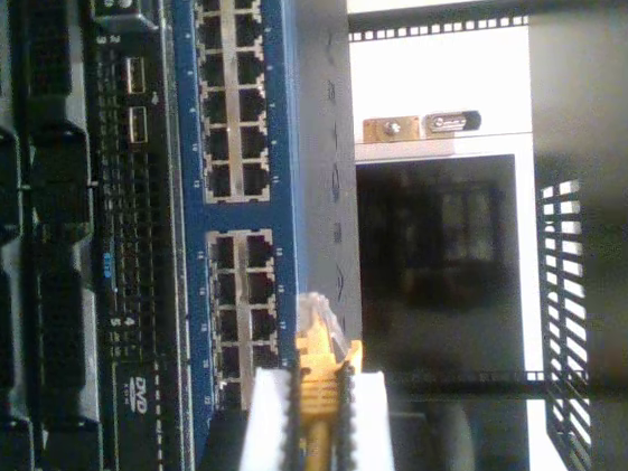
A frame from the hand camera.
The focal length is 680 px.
- What's the as-the-crow-flies distance from the spot at (54, 250) to the spot at (0, 27)? I need it in meters. Use a full sentence.
- The actual distance between the spot at (54, 250) and the spot at (0, 27) is close to 0.085 metres.
- Is the blue switch at (296, 142) more than 0.6 metres from where the picture was taken?
- No.
- What distance is the spot at (297, 251) from the camera at? I need it in meters. Use a full sentence.
- The camera is separated from the spot at (297, 251) by 0.258 metres.
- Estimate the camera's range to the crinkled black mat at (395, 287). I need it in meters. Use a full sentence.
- I can't tell, because I don't see any crinkled black mat.
